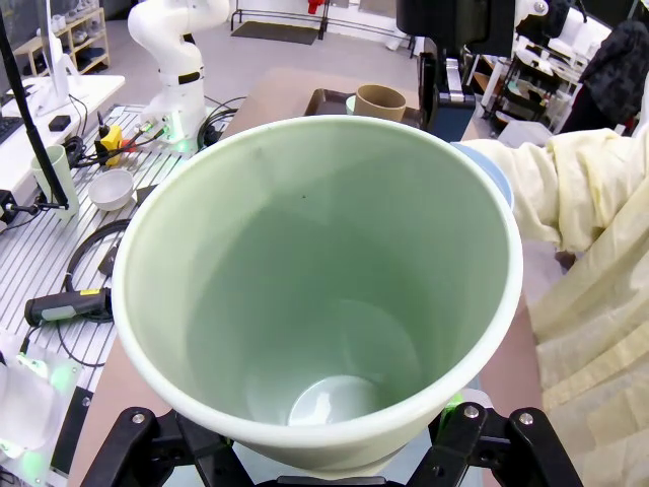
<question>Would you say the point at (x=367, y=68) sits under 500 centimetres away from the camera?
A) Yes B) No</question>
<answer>A)</answer>
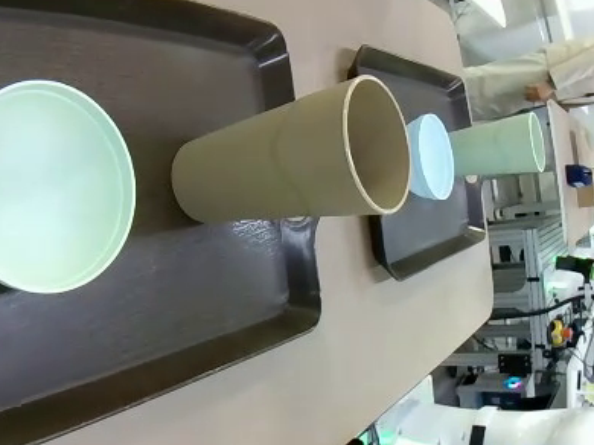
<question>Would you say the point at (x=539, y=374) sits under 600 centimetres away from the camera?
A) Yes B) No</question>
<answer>A)</answer>
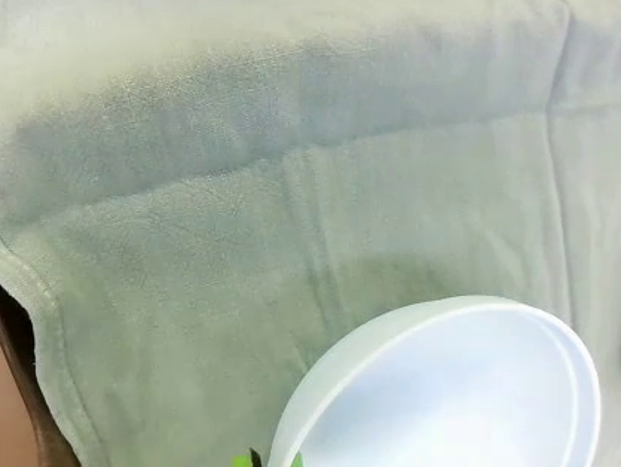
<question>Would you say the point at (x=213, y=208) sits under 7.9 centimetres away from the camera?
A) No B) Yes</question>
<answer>A)</answer>
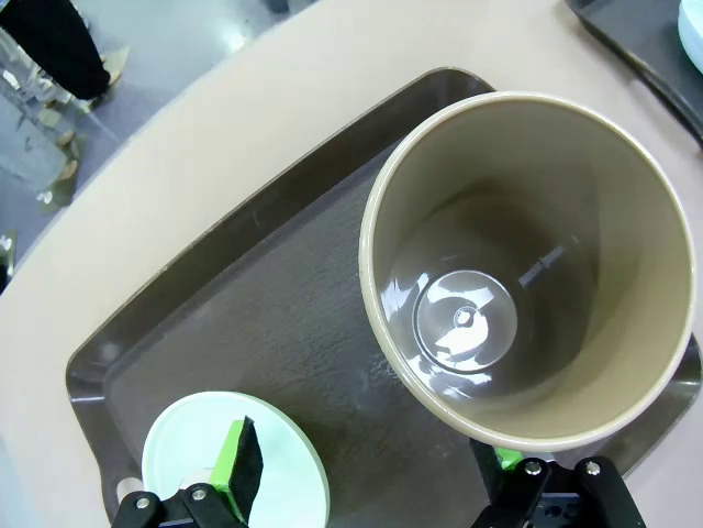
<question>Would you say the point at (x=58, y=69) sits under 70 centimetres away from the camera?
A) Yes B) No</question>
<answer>B)</answer>
